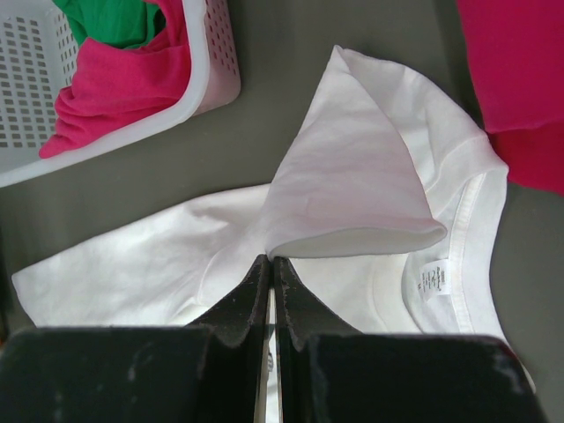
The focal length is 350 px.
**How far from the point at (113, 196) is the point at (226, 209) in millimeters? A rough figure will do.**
183mm

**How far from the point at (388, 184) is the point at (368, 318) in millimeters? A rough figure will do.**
162mm

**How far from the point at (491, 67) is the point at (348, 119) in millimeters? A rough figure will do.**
79mm

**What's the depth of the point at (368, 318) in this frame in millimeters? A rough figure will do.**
292mm

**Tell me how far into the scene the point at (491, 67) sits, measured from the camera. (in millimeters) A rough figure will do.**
183mm

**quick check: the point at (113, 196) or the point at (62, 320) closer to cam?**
the point at (113, 196)

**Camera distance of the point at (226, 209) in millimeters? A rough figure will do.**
339mm

